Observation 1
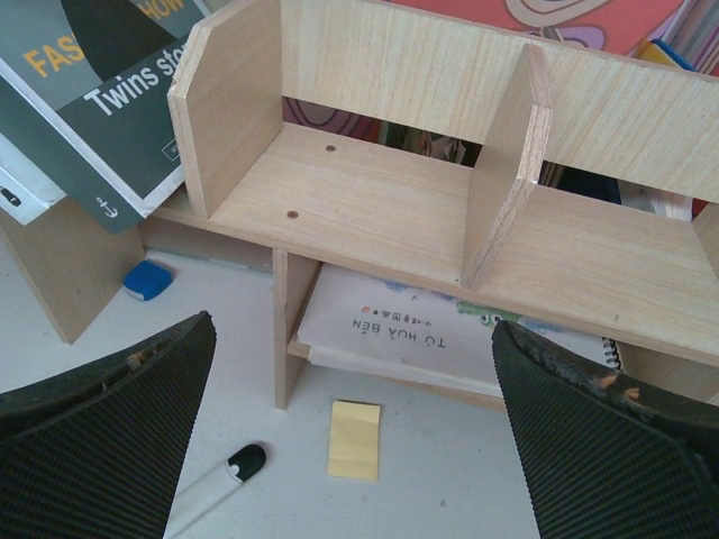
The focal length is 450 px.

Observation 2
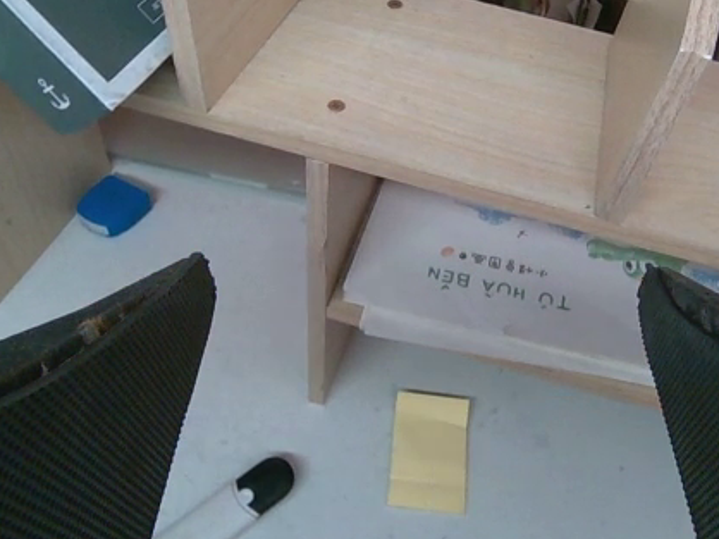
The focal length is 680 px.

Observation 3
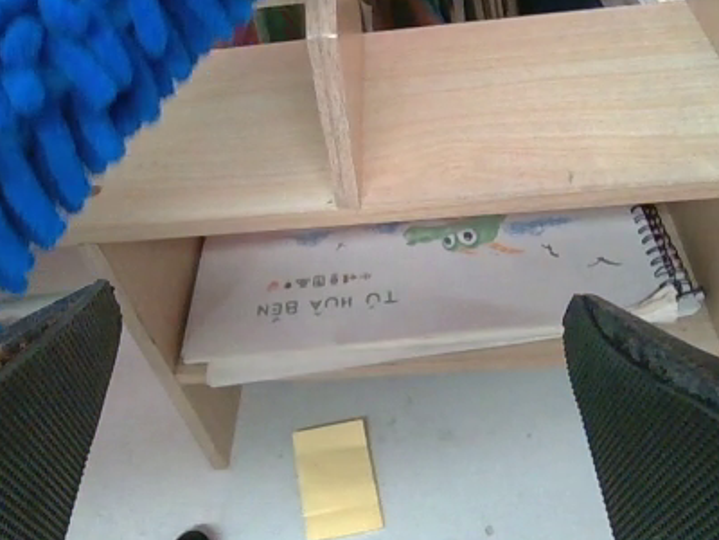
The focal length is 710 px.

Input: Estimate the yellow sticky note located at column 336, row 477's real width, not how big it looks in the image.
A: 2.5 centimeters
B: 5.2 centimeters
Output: B
